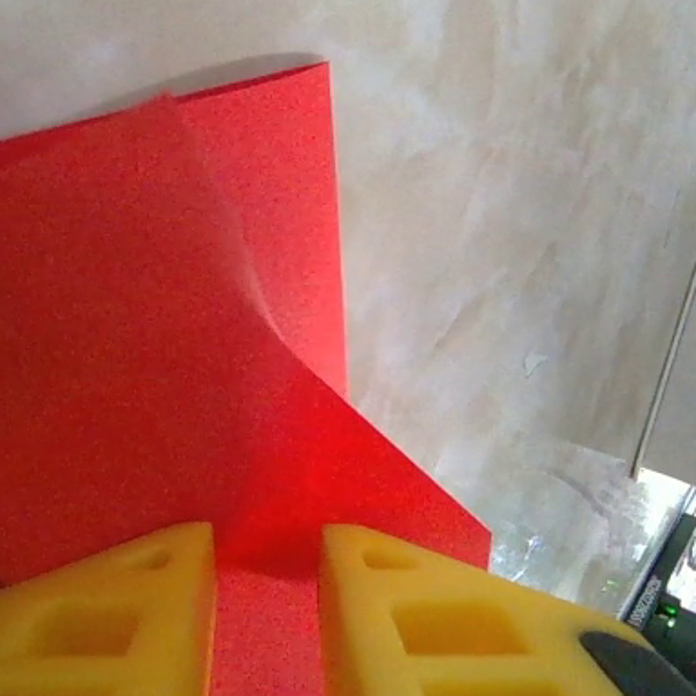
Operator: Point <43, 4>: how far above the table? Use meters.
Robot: 0.00
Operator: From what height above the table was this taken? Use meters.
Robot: 0.06
